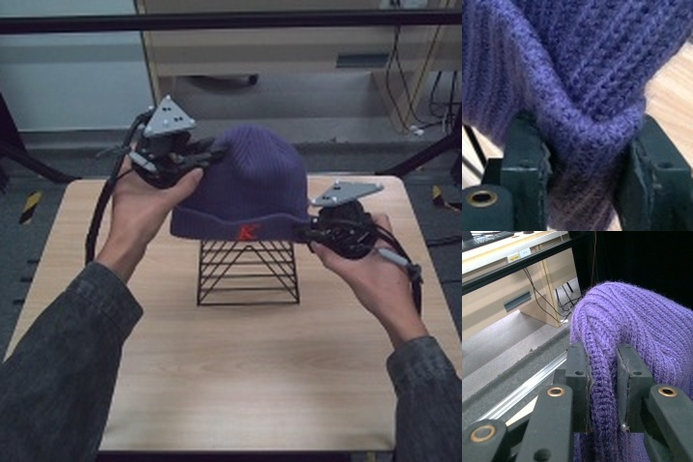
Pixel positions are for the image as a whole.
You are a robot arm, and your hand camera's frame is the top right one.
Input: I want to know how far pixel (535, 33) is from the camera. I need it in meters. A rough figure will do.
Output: Maybe 0.09 m.
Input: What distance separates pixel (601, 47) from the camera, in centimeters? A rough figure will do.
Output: Close to 9 cm.
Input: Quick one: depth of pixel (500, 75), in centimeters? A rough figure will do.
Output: I'd estimate 11 cm.
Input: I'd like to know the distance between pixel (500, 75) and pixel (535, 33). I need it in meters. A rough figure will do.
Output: roughly 0.02 m
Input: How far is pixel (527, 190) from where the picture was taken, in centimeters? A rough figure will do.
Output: Around 8 cm.
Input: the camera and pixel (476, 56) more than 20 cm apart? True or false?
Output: false
